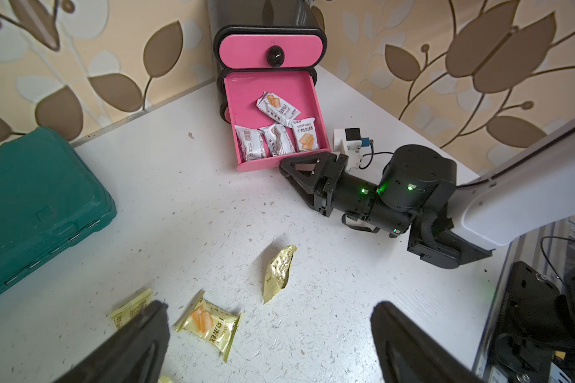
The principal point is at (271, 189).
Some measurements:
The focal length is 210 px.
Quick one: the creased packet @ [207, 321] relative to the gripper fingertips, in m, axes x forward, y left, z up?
(0.185, 0.084, -0.110)
